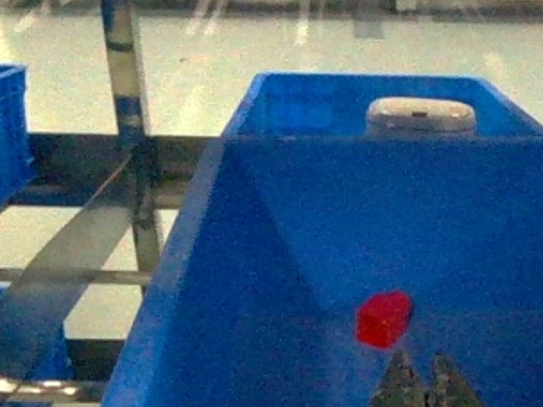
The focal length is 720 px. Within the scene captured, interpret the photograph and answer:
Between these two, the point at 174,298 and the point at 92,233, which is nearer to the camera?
the point at 174,298

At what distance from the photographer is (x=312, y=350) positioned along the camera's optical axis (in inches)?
24.20

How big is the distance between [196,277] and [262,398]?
0.179 metres

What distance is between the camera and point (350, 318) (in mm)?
660

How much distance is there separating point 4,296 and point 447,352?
38.1 cm

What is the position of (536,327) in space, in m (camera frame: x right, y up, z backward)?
(0.245, -0.115, -0.637)

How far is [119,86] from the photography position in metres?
1.034

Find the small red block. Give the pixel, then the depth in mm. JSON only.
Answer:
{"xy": [386, 321], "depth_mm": 609}

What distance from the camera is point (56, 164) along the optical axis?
111.9 cm

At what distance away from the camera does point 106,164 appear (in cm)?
110.6

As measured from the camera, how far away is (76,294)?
0.800 meters

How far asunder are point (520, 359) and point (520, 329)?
4.6 cm

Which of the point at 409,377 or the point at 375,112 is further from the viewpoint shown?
the point at 375,112

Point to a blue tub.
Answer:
(212, 357)

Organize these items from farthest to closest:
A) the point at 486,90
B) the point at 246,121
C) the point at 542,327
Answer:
the point at 486,90
the point at 246,121
the point at 542,327

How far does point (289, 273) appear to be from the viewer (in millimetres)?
654

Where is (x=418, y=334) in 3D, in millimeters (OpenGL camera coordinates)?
(133, -118, -633)

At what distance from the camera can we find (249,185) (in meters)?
0.624

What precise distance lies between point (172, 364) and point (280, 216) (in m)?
0.300
